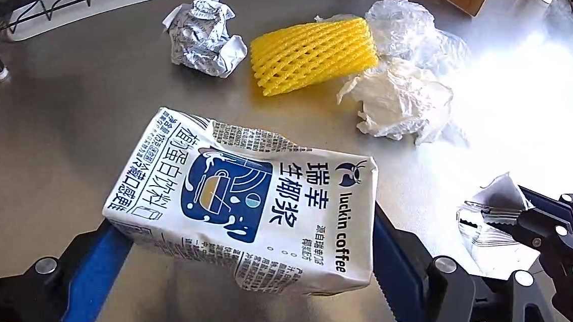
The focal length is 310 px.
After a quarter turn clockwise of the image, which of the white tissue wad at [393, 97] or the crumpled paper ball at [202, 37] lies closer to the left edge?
the white tissue wad
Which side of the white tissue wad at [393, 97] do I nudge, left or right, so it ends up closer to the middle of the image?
right
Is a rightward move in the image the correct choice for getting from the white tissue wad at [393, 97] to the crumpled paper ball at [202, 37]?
no
